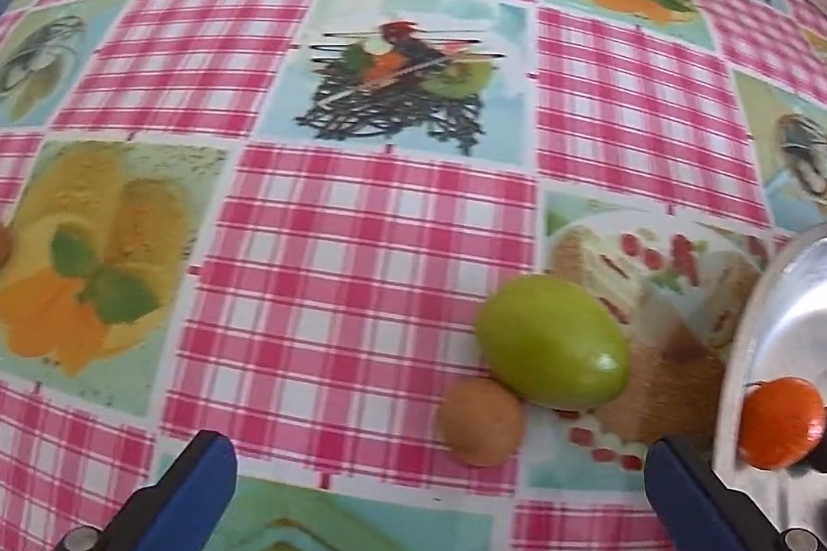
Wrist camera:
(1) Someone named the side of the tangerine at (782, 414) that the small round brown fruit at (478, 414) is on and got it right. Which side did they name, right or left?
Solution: Left
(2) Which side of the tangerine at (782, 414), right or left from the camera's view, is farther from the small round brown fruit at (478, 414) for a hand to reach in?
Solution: Right
